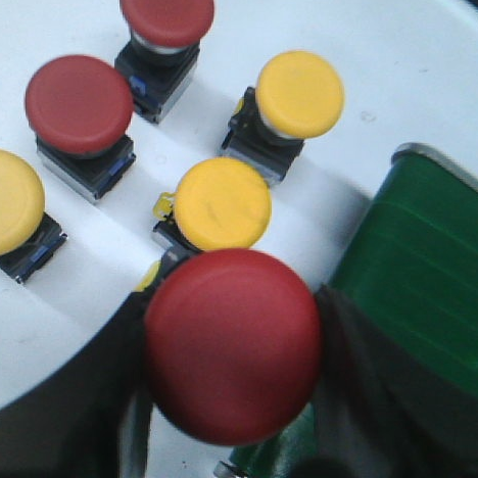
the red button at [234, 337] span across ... 1.5in
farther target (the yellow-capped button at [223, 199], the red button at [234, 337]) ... the yellow-capped button
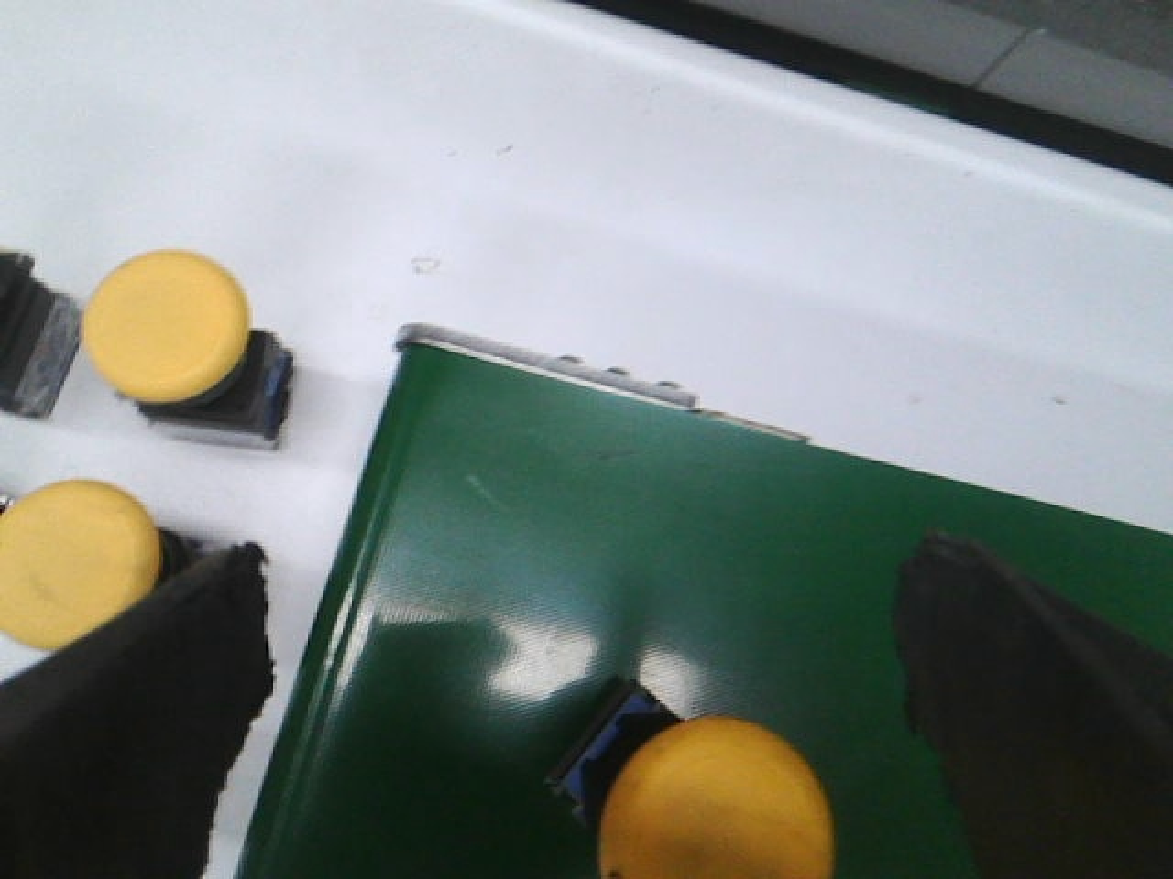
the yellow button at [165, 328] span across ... 1.5in
